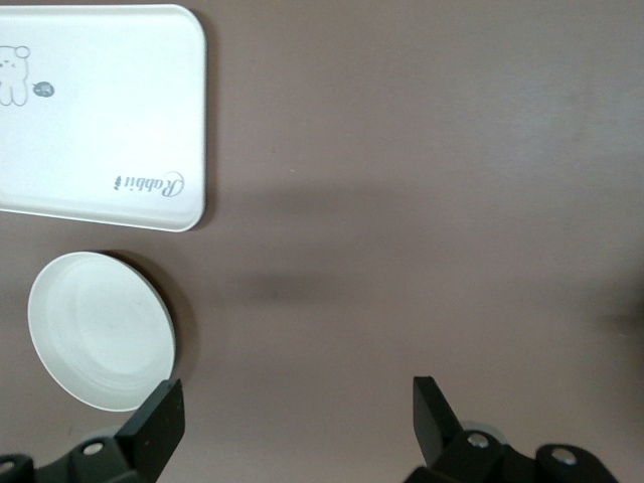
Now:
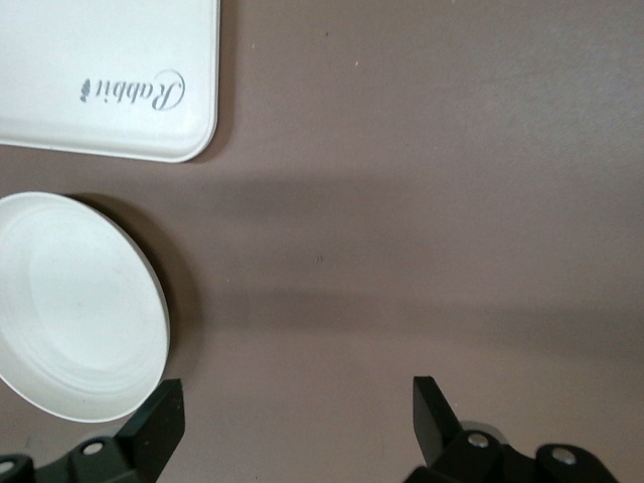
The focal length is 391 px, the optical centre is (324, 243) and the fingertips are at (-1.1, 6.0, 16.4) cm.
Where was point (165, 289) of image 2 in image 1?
[172, 315]
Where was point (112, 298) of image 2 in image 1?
[134, 322]
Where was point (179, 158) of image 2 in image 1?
[181, 229]
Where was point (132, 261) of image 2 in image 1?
[148, 296]
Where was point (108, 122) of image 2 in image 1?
[132, 204]
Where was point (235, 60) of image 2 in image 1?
[216, 166]
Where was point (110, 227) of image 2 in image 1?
[132, 273]
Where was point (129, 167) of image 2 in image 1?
[147, 234]
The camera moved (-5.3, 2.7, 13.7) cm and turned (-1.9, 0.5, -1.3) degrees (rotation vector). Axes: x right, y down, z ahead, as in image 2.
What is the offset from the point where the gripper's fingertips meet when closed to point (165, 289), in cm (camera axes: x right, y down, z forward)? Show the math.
Same point in image 1: (172, 315)
Lens distortion: small
With the camera's turn undone = (172, 315) rotated by (1.9, -0.5, 1.3) degrees = (167, 298)
Disparity in y = 298 − 289 = 9 px, too small to triangulate
Depth by eye ≈ 31.2 cm
Right of the camera = (x − centre x) × depth ÷ focal length = (165 − 324) × 31.2 ÷ 391 = -12.7 cm
Down from the camera = (y − centre y) × depth ÷ focal length = (289 − 243) × 31.2 ÷ 391 = 3.7 cm
From the fingertips = (right, down, depth) − fingertips = (-12.7, 3.7, 31.2) − (-1.1, 6.0, 16.4) = (-11.6, -2.3, 14.8) cm
Between the fingers? no
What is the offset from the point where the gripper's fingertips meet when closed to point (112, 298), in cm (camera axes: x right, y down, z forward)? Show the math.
Same point in image 1: (134, 322)
Lens distortion: small, but the parallax is too slight for a reliable depth
Depth by eye ≈ 32.0 cm
Right of the camera ≈ -17.6 cm
Down from the camera ≈ 4.6 cm
From the fingertips = (right, down, depth) − fingertips = (-17.6, 4.6, 32.0) − (-1.1, 6.0, 16.4) = (-16.5, -1.4, 15.6) cm
Between the fingers? no
